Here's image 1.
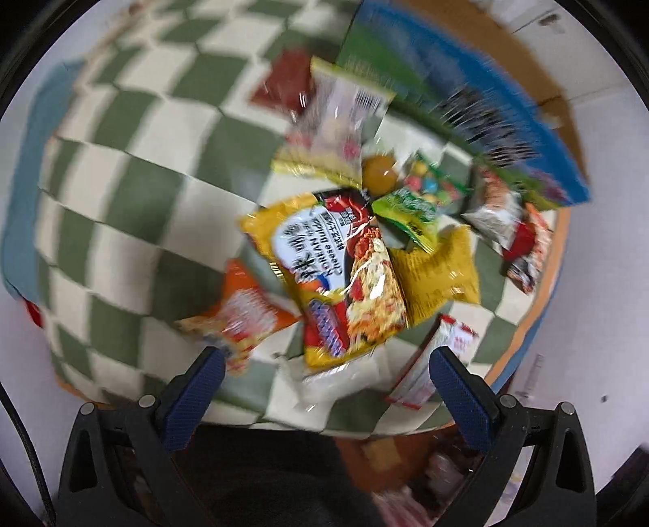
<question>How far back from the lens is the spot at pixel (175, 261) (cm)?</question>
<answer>17.3</answer>
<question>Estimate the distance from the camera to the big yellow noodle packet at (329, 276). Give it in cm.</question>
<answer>18.4</answer>
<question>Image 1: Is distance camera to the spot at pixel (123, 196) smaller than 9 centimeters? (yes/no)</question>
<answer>no</answer>
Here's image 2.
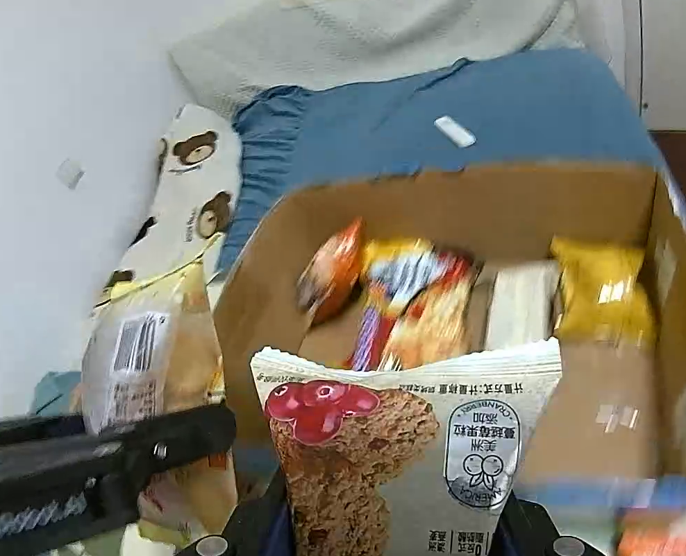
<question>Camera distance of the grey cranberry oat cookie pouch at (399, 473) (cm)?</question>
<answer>8.3</answer>
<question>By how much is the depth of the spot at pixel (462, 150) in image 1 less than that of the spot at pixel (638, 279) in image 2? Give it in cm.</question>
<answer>8.5</answer>
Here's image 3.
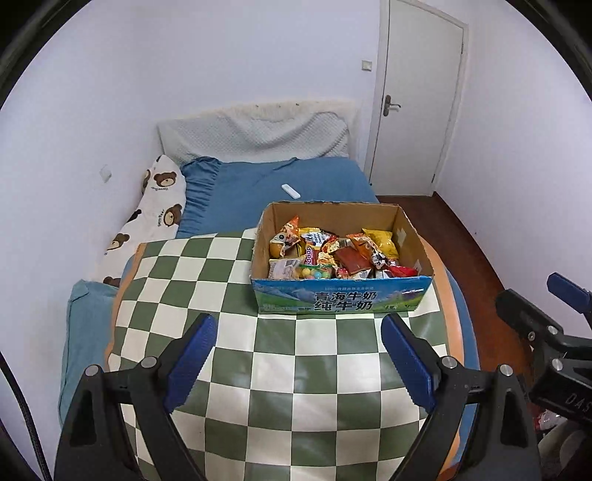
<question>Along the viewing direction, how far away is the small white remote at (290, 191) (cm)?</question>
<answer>130.1</answer>
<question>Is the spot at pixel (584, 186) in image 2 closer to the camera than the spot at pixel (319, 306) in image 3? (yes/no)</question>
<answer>yes</answer>
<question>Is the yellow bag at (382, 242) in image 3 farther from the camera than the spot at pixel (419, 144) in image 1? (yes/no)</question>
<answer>yes</answer>
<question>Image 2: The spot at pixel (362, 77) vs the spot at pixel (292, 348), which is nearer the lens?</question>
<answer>spot at pixel (292, 348)</answer>
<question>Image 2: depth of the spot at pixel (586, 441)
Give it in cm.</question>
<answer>22.8</answer>
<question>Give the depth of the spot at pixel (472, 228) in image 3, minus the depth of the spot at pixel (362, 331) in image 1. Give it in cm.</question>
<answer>138.0</answer>
